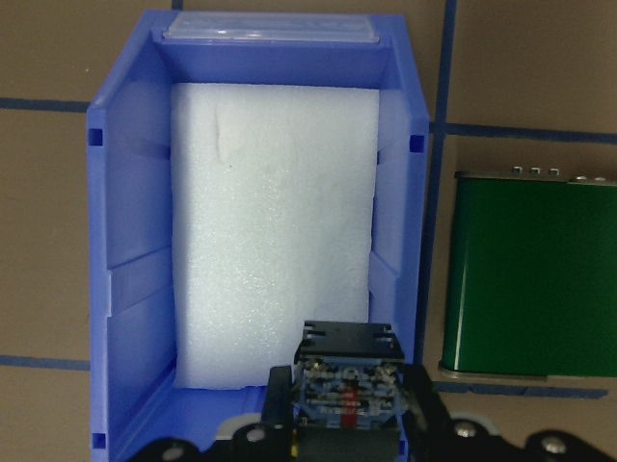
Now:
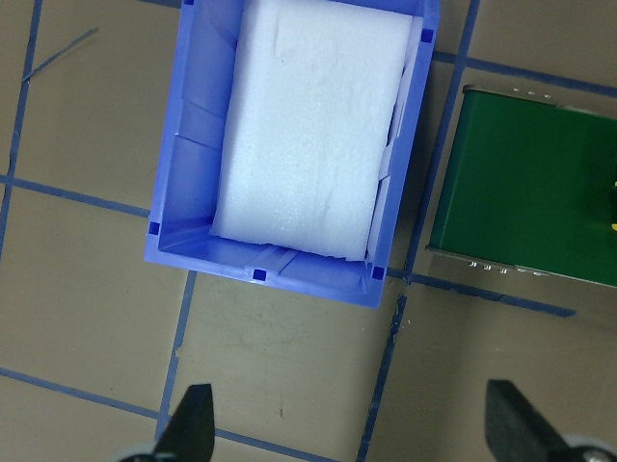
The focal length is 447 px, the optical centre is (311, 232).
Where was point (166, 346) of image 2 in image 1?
out of view
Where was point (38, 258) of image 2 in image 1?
out of view
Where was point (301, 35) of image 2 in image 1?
[247, 132]
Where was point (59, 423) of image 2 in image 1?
out of view
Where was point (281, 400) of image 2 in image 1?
out of view
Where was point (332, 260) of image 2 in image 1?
hidden
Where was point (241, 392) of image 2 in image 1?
out of view
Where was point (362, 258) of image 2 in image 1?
hidden
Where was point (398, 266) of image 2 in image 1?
hidden
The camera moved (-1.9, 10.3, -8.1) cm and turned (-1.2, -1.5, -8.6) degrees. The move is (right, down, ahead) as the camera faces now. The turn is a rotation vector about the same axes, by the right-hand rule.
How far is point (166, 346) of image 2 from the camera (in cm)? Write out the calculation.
In image 1: out of view, so can't triangulate
Depth by eye ≈ 52.8 cm
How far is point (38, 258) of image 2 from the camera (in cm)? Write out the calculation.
In image 1: out of view, so can't triangulate
Depth by eye ≈ 53.3 cm
